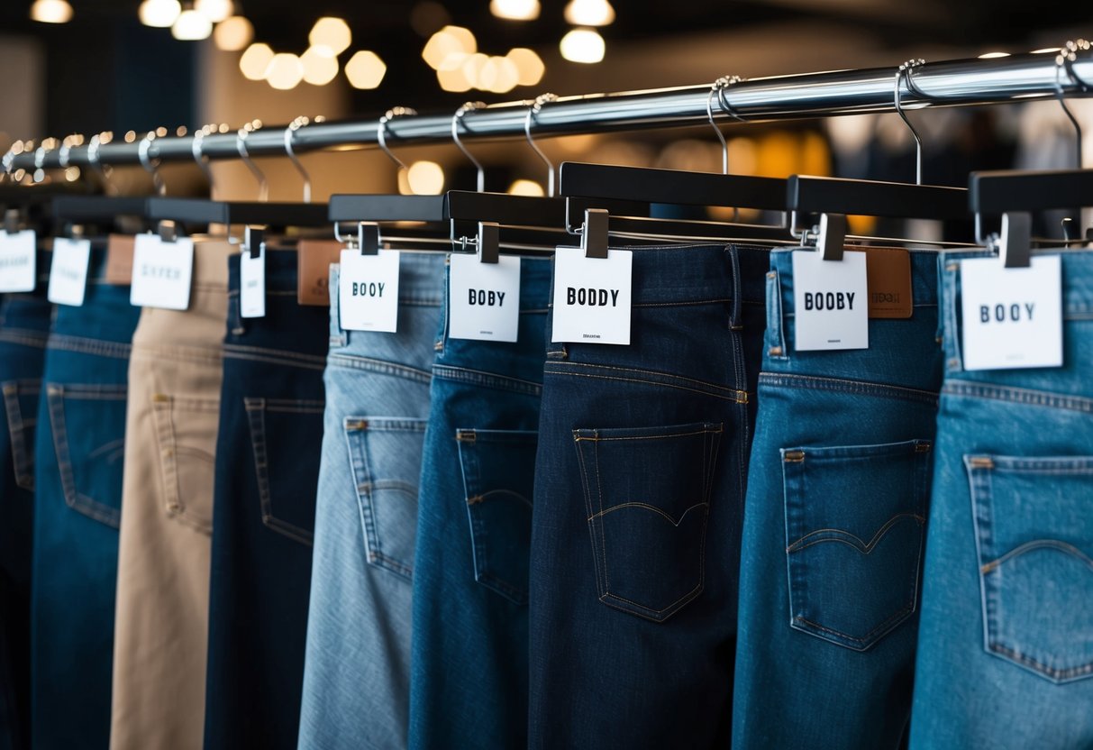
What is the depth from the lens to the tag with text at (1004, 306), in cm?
89.6
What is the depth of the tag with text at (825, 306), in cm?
104.1
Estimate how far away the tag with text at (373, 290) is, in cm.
133.2
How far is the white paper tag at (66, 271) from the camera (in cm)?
173.3
